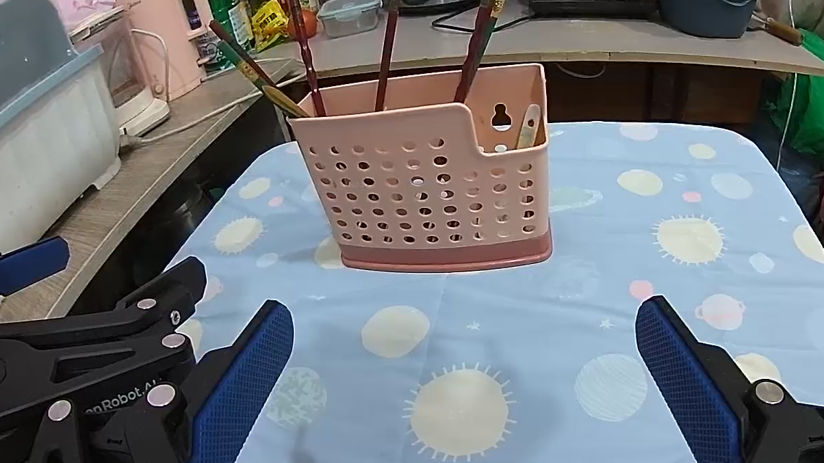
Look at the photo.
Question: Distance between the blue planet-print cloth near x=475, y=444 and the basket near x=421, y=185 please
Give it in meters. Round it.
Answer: They're about 0.18 m apart.

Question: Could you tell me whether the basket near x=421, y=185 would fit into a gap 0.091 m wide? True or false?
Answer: False

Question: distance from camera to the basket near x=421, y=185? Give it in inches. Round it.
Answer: It's about 12 in away.

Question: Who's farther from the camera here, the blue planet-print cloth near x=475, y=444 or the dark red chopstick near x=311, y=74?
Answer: The dark red chopstick is more distant.

